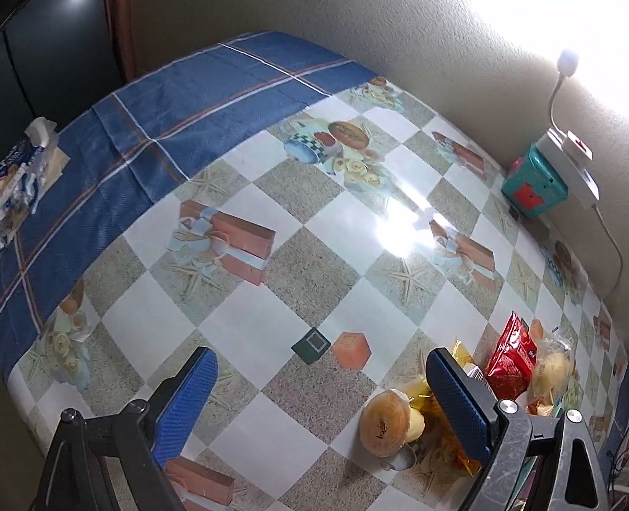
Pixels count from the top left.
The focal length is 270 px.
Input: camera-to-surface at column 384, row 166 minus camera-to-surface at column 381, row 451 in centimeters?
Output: 14.4 cm.
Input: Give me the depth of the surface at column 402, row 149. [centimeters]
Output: 30.8 cm.
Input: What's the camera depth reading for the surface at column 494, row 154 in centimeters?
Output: 35.2 cm.
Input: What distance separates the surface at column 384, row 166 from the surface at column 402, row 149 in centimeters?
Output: 4.9 cm.
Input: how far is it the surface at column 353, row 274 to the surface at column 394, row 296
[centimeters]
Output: 4.1 cm.
